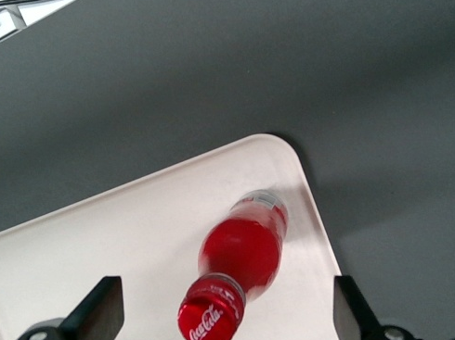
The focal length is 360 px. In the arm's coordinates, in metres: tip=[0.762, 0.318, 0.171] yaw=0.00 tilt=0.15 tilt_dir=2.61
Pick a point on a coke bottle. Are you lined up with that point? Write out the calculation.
Coke bottle: pixel (242, 266)
Going straight down, the gripper lands at: (242, 247)
Gap right in the image ≈ 0.001 m
Gap up in the image ≈ -0.008 m
Image right, in the arm's axes = (cos(yaw), sin(yaw)) = (cos(0.00), sin(0.00)) = (1.000, 0.000)
Image up, in the arm's axes = (-sin(yaw), cos(yaw)) = (0.000, 1.000)
Move = gap right × image right + gap up × image up = 0.001 × (1.000, 0.000) + (-0.008) × (0.000, 1.000) = (0.001, -0.008) m
New position = tip + move = (0.762, 0.318) + (0.001, -0.008) = (0.763, 0.310) m
Distance to move = √(0.001² + (-0.008)²) = 0.008 m
Lined up (within 0.02 m)? 0.008 < 0.02, so yes
